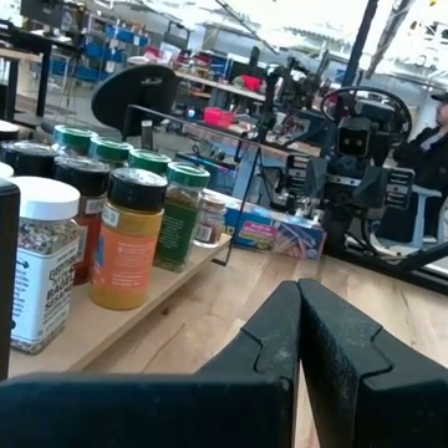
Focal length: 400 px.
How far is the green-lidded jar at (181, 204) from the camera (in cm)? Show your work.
Physical span ≈ 10.7 cm
Edges: (169, 268), (189, 165)
Span in pixels = √((189 − 169)² + (268 − 165)²) = 105 px
Distance from the camera = focal length × physical span ÷ span in pixels = 400 × 10.7 ÷ 105 = 40.8 cm
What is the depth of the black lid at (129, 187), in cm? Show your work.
Physical span ≈ 4.1 cm
Edges: (108, 183), (164, 194)
Span in pixels = √((164 − 108)² + (194 − 183)²) = 57 px
Distance from the camera = focal length × physical span ÷ span in pixels = 400 × 4.1 ÷ 57 = 28.8 cm
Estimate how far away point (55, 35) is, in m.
3.143
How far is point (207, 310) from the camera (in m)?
0.438
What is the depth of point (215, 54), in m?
3.466
